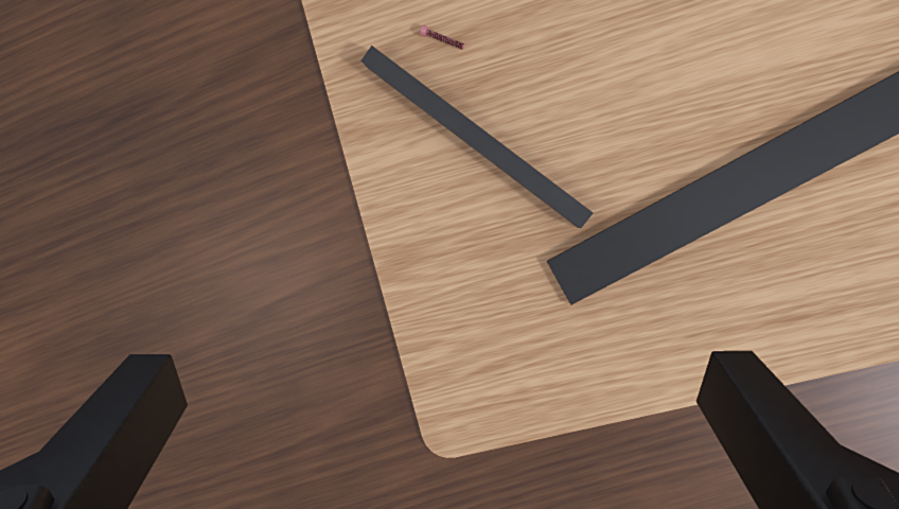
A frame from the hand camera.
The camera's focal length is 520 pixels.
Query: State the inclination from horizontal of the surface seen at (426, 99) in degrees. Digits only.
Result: 0
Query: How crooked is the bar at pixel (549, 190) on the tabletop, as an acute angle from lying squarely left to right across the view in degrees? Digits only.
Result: 37
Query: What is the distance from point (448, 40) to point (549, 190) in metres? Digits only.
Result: 0.080
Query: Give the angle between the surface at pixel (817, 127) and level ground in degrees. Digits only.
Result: 0
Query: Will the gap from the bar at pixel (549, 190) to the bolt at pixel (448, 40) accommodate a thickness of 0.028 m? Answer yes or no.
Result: No.
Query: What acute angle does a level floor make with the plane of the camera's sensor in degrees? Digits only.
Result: 7
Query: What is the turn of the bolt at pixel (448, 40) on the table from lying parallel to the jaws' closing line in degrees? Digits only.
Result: 23
